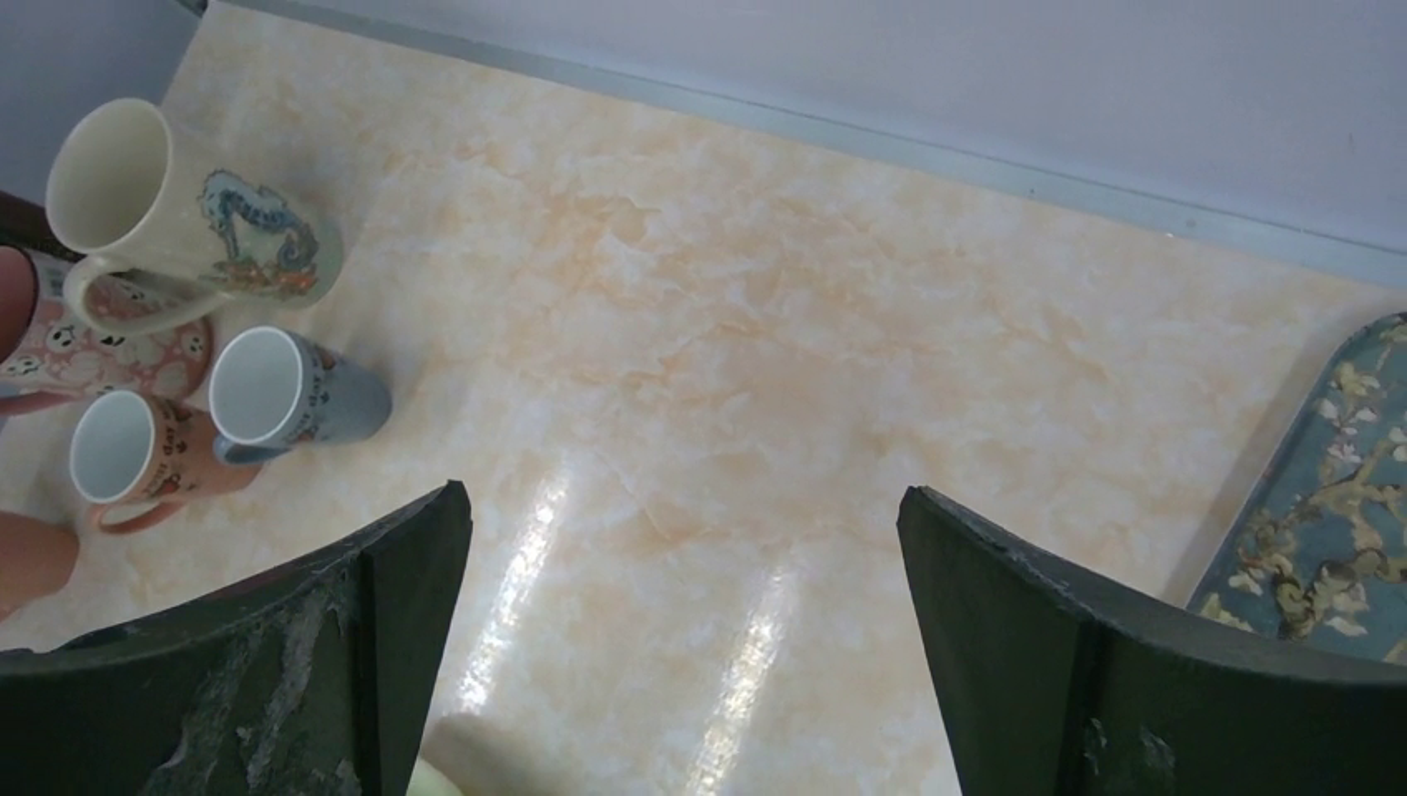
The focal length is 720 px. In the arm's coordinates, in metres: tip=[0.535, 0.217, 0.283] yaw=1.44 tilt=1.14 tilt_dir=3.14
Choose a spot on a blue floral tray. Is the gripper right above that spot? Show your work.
Blue floral tray: at (1301, 584)
Going straight down, the gripper lands at: (817, 554)
Gap right in the image ≈ 0.221 m
Gap up in the image ≈ -0.017 m
Image right, in the arm's axes = (cos(yaw), sin(yaw)) = (cos(1.44), sin(1.44)) = (0.130, 0.991)
Image up, in the arm's axes = (-sin(yaw), cos(yaw)) = (-0.991, 0.130)
Move = gap right × image right + gap up × image up = 0.221 × (0.130, 0.991) + (-0.017) × (-0.991, 0.130) = (0.046, 0.217) m
Target = tip + move = (0.535, 0.217) + (0.046, 0.217) = (0.581, 0.434) m
Length of the move = √(0.046² + 0.217²) = 0.222 m
Lined up (within 0.02 m)? 0.222 ≥ 0.02, so no
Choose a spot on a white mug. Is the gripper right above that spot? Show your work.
White mug: at (296, 397)
Going straight down, the gripper lands at: (817, 554)
Gap right in the image ≈ -0.274 m
Gap up in the image ≈ 0.082 m
Image right, in the arm's axes = (cos(yaw), sin(yaw)) = (cos(1.44), sin(1.44)) = (0.130, 0.991)
Image up, in the arm's axes = (-sin(yaw), cos(yaw)) = (-0.991, 0.130)
Move = gap right × image right + gap up × image up = -0.274 × (0.130, 0.991) + 0.082 × (-0.991, 0.130) = (-0.117, -0.261) m
Target = tip + move = (0.535, 0.217) + (-0.117, -0.261) = (0.418, -0.044) m
Length of the move = √((-0.117)² + (-0.261)²) = 0.286 m
Lined up (within 0.02 m)? 0.286 ≥ 0.02, so no
